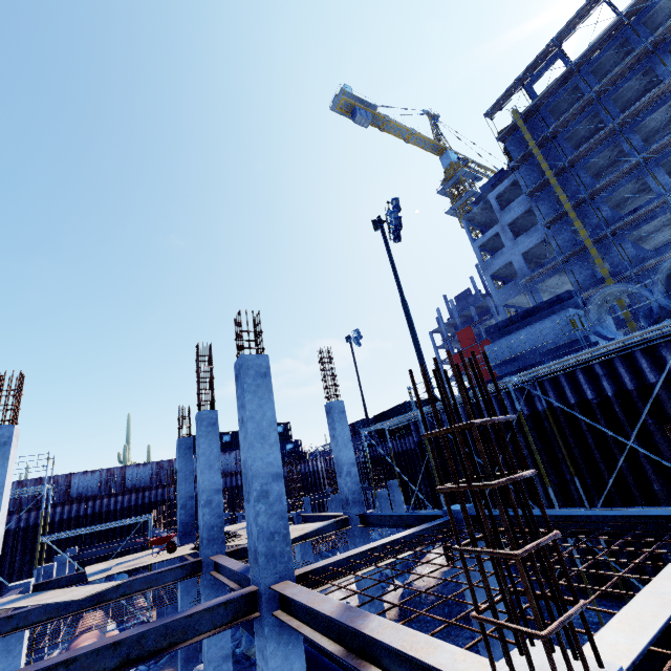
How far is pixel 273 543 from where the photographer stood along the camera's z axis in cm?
586

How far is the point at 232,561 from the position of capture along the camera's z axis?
823 cm

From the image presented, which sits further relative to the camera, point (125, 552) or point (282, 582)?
point (125, 552)

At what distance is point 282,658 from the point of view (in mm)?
5262

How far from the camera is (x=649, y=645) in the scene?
2.41 metres

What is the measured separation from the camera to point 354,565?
21.9ft

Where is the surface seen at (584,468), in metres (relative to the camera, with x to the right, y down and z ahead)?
(7.26, 3.87, 9.78)

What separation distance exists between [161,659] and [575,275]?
3991cm

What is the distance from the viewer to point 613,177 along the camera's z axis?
92.4 ft

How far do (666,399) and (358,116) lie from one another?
53.1 m

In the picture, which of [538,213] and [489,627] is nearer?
[489,627]

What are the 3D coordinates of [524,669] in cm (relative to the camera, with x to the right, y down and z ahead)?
(122, 216, 217)

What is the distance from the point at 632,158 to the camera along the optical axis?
1050 inches

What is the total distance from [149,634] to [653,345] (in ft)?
40.2

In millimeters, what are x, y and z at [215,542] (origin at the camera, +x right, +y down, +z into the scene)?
(-3447, 5945, 9633)

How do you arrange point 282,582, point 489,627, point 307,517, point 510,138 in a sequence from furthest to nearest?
point 510,138 → point 307,517 → point 489,627 → point 282,582

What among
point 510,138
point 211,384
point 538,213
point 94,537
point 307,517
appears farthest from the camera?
point 510,138

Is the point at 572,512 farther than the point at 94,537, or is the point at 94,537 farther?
the point at 94,537

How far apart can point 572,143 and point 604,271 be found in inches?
635

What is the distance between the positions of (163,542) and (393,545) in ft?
26.6

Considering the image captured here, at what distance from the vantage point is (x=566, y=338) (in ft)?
43.5

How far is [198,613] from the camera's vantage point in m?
5.20

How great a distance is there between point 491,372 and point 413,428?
13.7 metres
